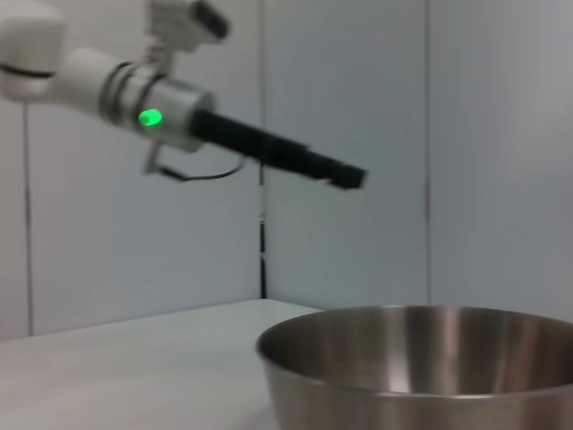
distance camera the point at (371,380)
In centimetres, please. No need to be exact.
approximately 45cm
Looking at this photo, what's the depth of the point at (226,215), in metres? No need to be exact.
approximately 1.03m
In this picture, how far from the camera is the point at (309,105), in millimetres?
approximately 954mm
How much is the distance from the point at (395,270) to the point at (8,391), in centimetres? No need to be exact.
approximately 50cm
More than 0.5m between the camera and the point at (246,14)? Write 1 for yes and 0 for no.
1
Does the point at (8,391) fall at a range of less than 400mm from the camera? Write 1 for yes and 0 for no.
0
